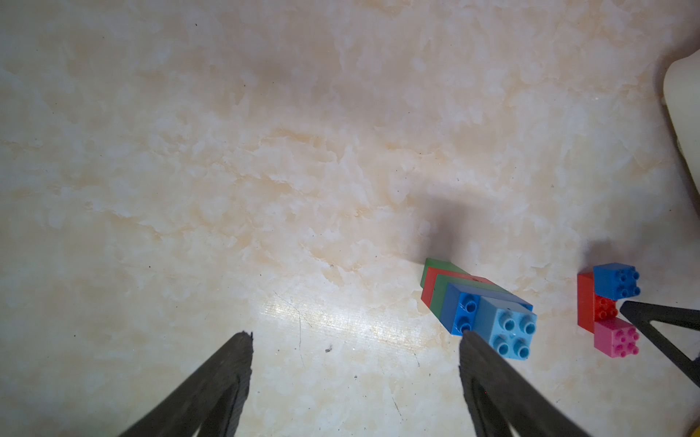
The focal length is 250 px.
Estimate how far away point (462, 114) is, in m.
0.269
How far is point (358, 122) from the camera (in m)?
0.255
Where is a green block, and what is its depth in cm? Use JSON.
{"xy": [443, 279], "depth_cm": 20.8}
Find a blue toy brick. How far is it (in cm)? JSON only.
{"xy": [616, 276], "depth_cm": 26.7}
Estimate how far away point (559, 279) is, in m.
0.304
